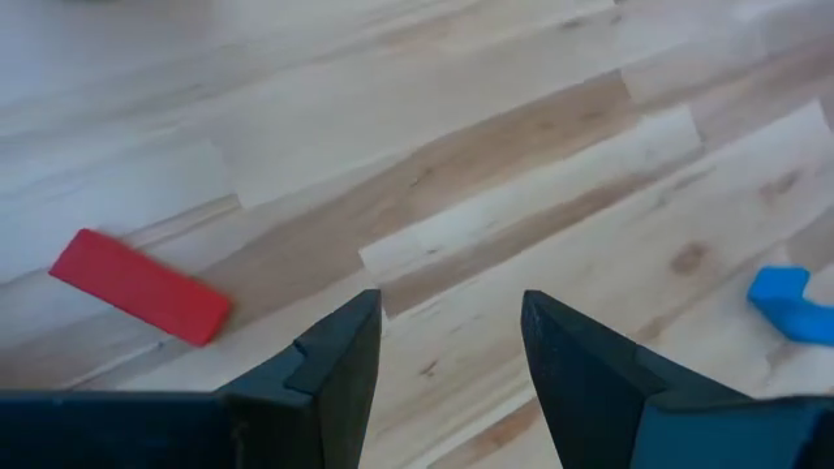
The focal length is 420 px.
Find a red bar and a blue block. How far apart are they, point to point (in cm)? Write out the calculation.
Red bar: at (137, 287), depth ≈ 19.8 cm
Blue block: at (795, 302), depth ≈ 30.7 cm
Difference across the image ≈ 41.1 cm
Depth difference = 30.7 − 19.8 = 10.9 cm
Total distance = √(difference across the image² + depth difference²) = √(41.1² + 10.9²) = 42.5 cm
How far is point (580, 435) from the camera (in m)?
0.079
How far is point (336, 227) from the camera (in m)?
0.241
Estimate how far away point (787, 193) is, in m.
0.348
